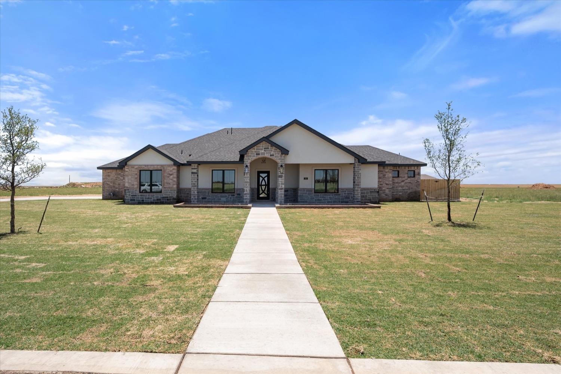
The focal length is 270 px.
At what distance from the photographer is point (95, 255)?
23.6ft

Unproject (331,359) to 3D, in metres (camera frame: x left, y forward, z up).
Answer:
(-0.59, 3.13, -2.00)

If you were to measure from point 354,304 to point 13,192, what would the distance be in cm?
1405

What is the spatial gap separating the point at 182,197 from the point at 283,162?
9.30 meters

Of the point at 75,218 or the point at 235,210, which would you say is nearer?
the point at 75,218

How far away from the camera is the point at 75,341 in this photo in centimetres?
348

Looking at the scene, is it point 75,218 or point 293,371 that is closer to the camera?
point 293,371

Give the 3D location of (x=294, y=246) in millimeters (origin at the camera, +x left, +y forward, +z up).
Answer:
(-441, 8289, -1833)

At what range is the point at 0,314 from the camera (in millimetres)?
4234

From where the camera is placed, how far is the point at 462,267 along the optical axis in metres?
6.50

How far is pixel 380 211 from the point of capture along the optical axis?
17141mm

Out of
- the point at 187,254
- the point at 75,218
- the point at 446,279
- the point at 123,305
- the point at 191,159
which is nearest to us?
the point at 123,305

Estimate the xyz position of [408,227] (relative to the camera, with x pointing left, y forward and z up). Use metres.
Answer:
(-5.53, 11.71, -1.76)

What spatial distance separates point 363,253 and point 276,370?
5216mm

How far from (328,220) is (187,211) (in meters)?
8.74

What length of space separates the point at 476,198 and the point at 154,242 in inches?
1293

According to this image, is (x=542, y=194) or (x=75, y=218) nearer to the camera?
(x=75, y=218)

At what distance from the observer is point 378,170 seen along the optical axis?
80.2ft

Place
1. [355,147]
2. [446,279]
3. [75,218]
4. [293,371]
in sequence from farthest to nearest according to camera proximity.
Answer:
[355,147] > [75,218] > [446,279] > [293,371]

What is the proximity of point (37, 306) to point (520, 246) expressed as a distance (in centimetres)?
1225

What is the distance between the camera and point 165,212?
53.9 ft

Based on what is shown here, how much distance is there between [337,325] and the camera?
382 cm

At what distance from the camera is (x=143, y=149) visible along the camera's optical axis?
21.6 metres
